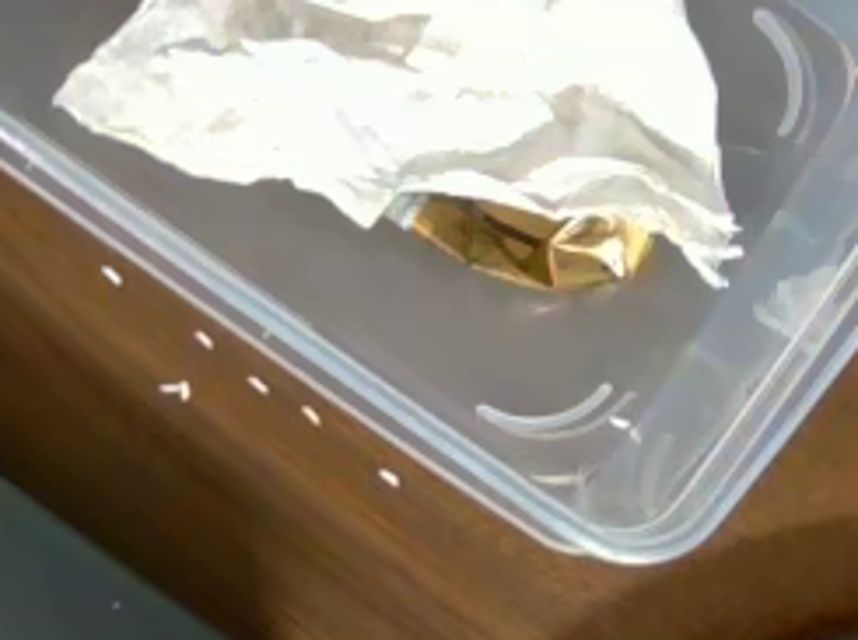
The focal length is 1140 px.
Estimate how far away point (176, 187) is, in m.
0.334
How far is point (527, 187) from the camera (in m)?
0.288
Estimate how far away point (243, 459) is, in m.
0.326
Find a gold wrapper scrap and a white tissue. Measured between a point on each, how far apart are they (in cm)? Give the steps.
Gold wrapper scrap: at (551, 253), depth ≈ 30.3 cm
White tissue: at (404, 40), depth ≈ 29.5 cm
Gap in the image plane ≈ 6.7 cm
Depth gap = 30.3 − 29.5 = 0.8 cm
Straight-line distance = √(gap in the image plane² + depth gap²) = √(6.7² + 0.8²) = 6.7 cm
